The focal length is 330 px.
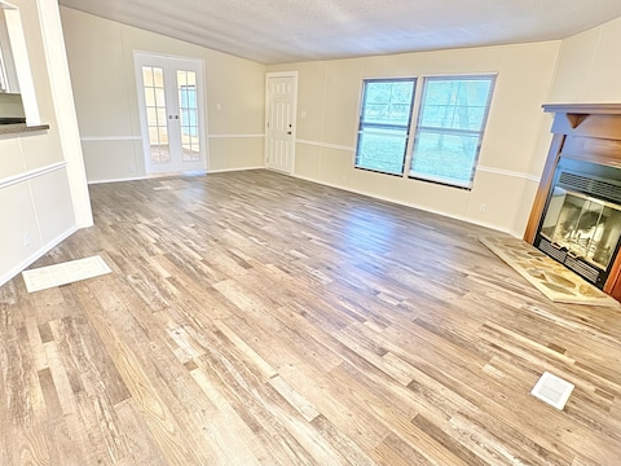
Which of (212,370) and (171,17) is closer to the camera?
(212,370)

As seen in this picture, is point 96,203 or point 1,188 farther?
point 96,203

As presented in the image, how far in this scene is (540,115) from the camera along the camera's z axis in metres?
3.99

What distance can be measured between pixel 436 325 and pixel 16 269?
11.0ft

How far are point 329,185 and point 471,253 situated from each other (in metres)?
3.44

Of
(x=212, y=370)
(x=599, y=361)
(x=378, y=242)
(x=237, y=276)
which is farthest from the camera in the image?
(x=378, y=242)

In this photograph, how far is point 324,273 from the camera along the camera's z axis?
117 inches

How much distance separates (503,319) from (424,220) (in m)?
2.37

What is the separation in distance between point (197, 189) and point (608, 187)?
17.4ft

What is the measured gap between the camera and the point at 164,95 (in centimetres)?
611

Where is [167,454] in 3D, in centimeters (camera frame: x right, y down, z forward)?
(-59, 91, 133)

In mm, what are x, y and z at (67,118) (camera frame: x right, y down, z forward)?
(-2524, -1188, 3314)

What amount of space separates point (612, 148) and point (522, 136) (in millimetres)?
1261

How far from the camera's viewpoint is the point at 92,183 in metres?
5.63

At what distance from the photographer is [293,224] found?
424 centimetres

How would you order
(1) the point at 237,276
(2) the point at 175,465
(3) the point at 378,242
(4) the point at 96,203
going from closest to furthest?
(2) the point at 175,465, (1) the point at 237,276, (3) the point at 378,242, (4) the point at 96,203

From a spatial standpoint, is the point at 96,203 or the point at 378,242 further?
the point at 96,203

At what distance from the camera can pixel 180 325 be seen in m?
2.13

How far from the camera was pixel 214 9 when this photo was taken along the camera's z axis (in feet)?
13.7

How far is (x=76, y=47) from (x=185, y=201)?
9.67 feet

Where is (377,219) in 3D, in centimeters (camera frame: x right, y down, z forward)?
(91, -19, 465)

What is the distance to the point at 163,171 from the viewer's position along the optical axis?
257 inches

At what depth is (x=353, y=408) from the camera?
5.33 ft
